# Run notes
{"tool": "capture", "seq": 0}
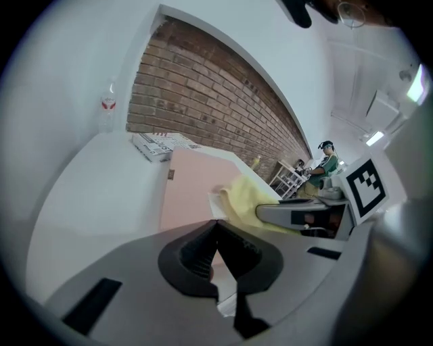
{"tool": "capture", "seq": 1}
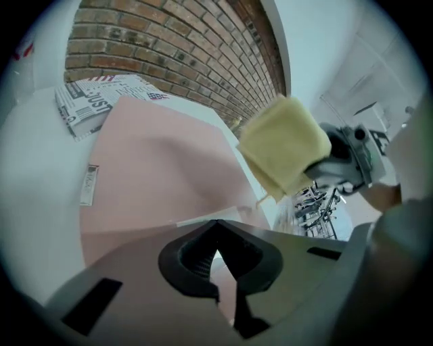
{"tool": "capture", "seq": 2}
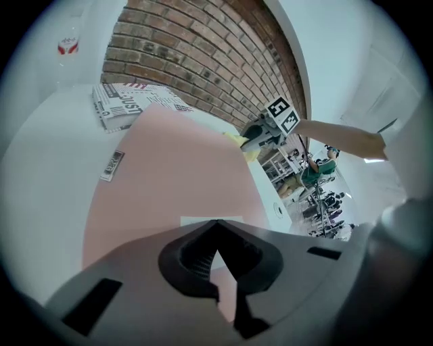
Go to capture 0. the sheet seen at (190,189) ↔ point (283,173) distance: 2287 mm
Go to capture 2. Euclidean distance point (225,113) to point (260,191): 634 mm
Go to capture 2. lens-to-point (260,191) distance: 325 mm
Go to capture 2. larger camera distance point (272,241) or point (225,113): point (225,113)
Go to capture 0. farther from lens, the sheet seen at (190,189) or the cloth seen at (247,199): the sheet
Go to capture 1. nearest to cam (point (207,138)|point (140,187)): point (140,187)
